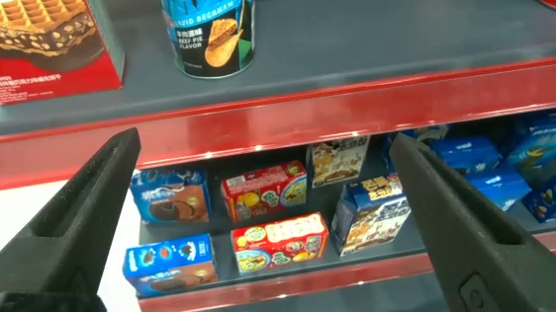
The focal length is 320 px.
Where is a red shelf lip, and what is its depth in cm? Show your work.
Location: (249, 117)
Edge pixels: (251, 101), (258, 149)
Apparent size = sqrt((258 - 251)^2 + (149 - 101)^2) = 49 px
Actual size ≈ 3.8 cm
Distance = focal length * actual size / apparent size = 320 * 3.8 / 49 = 24.8 cm
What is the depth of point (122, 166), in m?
0.109
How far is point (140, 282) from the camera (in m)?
0.507
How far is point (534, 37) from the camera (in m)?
0.259
